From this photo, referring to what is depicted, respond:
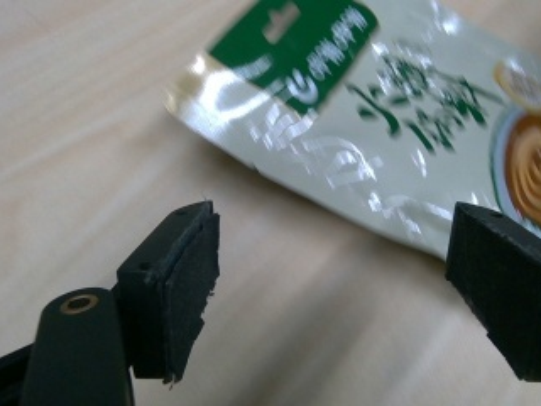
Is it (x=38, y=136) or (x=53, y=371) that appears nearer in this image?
(x=53, y=371)

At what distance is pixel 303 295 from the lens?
0.428 feet

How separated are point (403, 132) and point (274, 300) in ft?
0.265

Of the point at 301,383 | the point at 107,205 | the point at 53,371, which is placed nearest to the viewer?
the point at 53,371

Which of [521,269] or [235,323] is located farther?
[235,323]

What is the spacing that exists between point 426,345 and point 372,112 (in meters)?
0.090

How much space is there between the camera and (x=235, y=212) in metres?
0.143

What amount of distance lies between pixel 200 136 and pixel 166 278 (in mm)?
97

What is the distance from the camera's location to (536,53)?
7.01 inches

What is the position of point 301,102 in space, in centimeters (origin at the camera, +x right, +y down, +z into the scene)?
(1.2, -3.9, 14.3)

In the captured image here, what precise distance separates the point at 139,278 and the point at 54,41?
0.158m

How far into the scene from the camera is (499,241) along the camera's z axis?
0.248 ft

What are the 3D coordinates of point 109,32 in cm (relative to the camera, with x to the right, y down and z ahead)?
(-7.5, -8.0, 17.8)

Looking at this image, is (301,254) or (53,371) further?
(301,254)

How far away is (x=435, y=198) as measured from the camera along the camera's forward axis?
131mm

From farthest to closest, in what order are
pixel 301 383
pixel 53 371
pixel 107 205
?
pixel 107 205
pixel 301 383
pixel 53 371

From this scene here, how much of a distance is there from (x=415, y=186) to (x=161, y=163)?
99mm

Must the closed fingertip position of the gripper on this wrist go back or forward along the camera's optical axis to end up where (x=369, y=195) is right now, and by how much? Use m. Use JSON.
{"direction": "forward", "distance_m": 0.022}

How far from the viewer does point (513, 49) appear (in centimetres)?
17.2

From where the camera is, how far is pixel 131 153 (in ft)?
0.501

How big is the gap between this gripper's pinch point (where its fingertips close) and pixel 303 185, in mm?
28

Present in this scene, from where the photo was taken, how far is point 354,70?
0.153 meters

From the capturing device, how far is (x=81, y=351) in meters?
0.055

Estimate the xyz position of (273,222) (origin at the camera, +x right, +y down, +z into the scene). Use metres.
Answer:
(0.001, 0.007, 0.141)

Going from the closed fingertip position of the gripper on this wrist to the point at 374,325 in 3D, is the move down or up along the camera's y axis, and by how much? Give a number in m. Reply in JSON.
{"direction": "down", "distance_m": 0.036}

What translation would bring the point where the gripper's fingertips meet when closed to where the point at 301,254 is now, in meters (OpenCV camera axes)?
(-0.007, 0.012, 0.024)

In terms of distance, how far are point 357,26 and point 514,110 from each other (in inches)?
3.04
